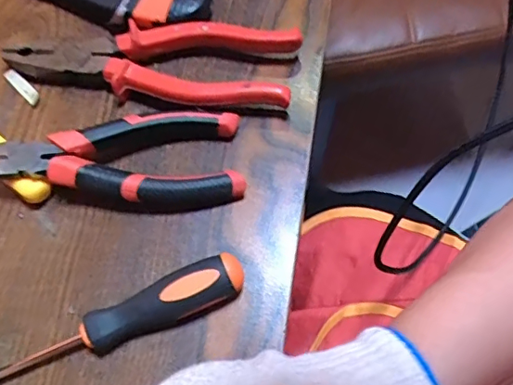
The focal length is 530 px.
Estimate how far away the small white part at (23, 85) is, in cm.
36.5
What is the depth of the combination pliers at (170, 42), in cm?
34.9
